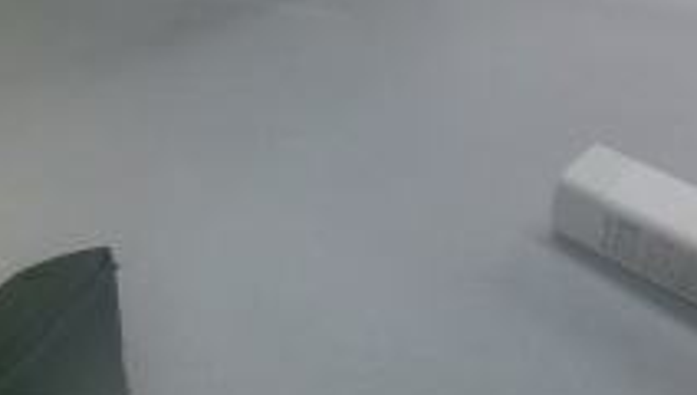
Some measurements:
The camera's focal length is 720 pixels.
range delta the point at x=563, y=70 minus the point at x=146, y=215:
40 mm
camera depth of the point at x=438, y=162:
213 mm
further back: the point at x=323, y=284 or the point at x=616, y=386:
The point at x=323, y=284
